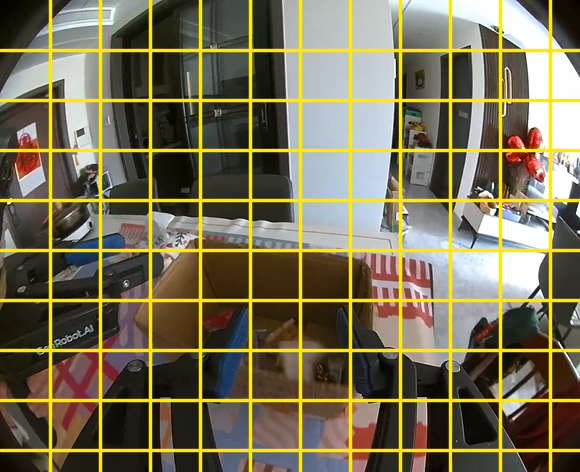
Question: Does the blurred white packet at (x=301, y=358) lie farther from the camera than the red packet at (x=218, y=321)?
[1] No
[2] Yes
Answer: [1] No

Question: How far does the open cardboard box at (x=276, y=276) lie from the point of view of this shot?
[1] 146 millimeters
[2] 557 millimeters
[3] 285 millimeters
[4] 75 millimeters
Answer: [3] 285 millimeters

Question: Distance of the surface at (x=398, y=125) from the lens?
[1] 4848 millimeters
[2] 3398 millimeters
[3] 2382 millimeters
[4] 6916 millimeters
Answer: [2] 3398 millimeters

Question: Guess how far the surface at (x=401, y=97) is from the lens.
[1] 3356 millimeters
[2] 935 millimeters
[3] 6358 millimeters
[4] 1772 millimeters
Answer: [1] 3356 millimeters

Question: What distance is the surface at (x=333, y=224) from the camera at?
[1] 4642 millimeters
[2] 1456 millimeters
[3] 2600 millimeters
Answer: [2] 1456 millimeters

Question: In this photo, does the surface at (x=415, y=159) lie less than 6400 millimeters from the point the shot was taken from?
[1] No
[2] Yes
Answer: [2] Yes

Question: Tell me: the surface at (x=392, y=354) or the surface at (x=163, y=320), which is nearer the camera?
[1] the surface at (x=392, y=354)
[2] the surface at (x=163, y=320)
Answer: [1] the surface at (x=392, y=354)

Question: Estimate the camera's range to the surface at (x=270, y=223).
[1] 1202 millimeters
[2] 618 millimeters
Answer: [2] 618 millimeters

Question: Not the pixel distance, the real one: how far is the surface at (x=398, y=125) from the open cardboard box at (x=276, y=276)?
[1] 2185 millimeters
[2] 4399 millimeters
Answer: [2] 4399 millimeters

